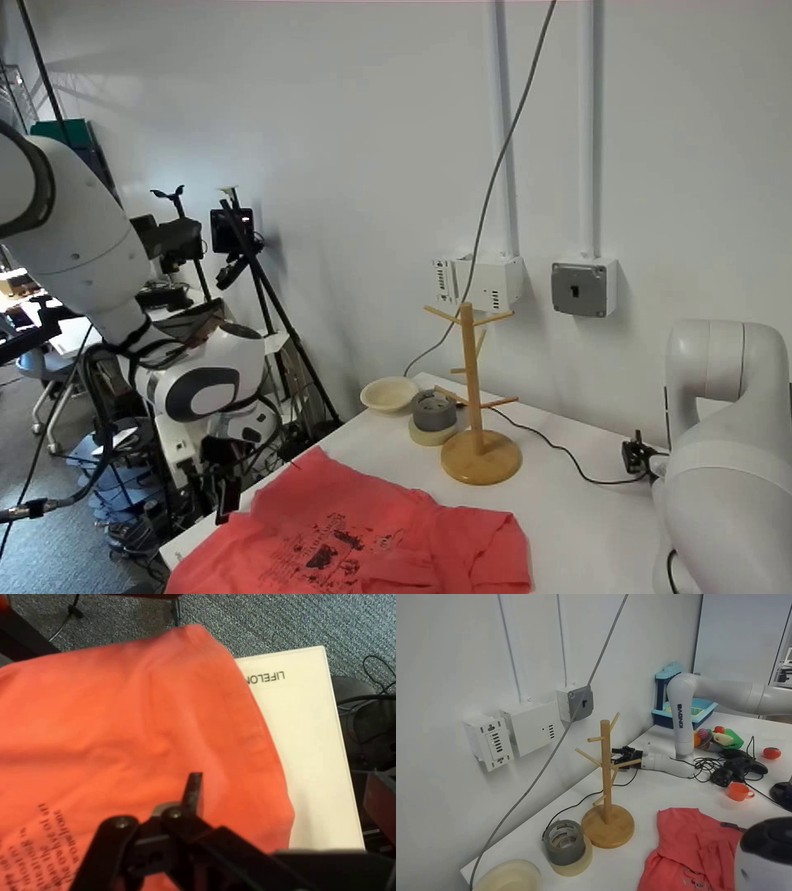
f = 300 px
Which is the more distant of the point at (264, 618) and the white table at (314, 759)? The point at (264, 618)
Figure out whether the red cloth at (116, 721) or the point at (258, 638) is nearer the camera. The red cloth at (116, 721)
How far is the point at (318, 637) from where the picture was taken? About 104.4 cm
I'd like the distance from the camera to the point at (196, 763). About 21.5 cm
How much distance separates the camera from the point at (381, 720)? About 66.6 cm
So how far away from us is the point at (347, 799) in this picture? About 23.5 cm
